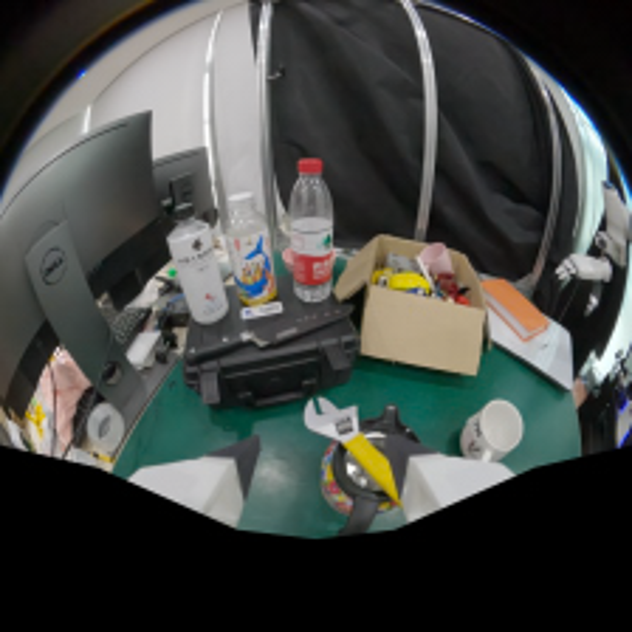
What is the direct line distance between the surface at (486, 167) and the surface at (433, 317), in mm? Roughly 612 mm in a straight line.
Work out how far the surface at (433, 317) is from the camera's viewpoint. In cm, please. It's about 41.0 cm away.
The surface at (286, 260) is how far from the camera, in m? Maybe 0.698 m.
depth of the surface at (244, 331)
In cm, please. It's 33.7 cm away.
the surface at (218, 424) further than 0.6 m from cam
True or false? False
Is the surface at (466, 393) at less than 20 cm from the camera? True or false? False
